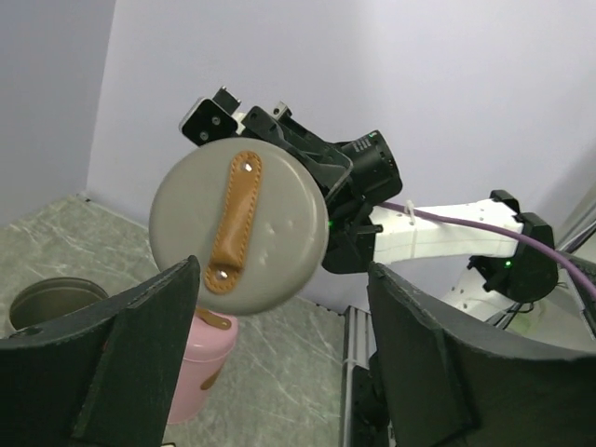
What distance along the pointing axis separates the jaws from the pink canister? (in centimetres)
~11.0 centimetres
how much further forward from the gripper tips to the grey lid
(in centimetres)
~4.7 centimetres
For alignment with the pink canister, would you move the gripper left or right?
left
